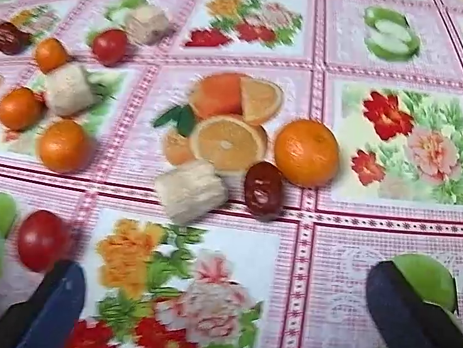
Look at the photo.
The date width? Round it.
Approx. 2 centimetres.
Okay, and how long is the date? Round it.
Approx. 3 centimetres.
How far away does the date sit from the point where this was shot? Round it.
Approx. 19 centimetres.
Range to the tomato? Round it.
Approx. 17 centimetres.
